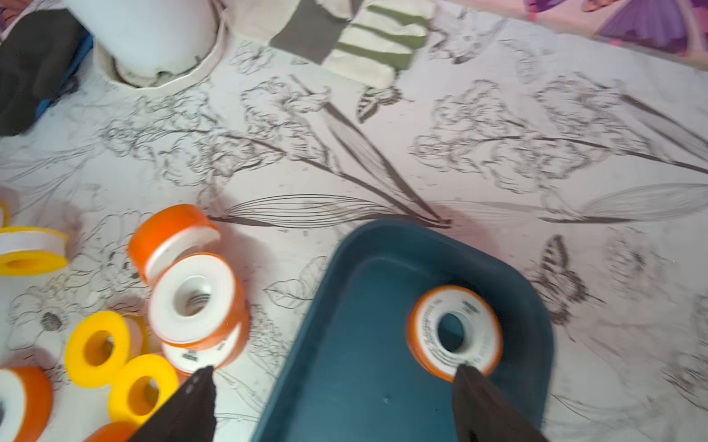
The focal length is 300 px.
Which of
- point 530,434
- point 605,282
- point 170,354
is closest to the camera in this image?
point 530,434

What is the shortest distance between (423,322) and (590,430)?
0.155m

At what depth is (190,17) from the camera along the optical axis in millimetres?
317

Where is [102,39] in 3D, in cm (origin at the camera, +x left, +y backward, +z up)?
(28.1, -31.5, 18.8)

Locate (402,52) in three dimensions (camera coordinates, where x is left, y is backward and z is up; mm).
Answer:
(-57, -362, 187)

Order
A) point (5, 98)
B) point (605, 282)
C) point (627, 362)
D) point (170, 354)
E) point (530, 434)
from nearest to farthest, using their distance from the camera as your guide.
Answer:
1. point (530, 434)
2. point (170, 354)
3. point (627, 362)
4. point (605, 282)
5. point (5, 98)

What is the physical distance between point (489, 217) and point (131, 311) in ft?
1.205

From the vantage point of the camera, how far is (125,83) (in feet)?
1.177

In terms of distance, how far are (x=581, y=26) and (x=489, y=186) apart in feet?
0.861

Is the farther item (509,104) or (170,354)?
(509,104)

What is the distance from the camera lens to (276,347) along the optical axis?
0.279 metres

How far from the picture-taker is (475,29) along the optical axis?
0.390 m

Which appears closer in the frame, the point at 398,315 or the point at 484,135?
the point at 398,315

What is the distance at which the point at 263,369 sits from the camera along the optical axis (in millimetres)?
273

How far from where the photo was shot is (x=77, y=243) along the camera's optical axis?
0.305 m

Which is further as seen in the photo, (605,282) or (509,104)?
(509,104)

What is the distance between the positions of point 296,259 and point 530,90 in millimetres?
320

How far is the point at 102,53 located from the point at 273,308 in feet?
1.238

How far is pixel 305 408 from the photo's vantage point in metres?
0.260

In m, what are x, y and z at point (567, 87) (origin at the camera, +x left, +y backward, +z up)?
(-0.243, -0.363, 0.143)

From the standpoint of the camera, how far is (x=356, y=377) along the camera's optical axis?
269mm

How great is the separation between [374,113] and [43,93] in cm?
39.9

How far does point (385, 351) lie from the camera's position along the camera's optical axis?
0.903ft
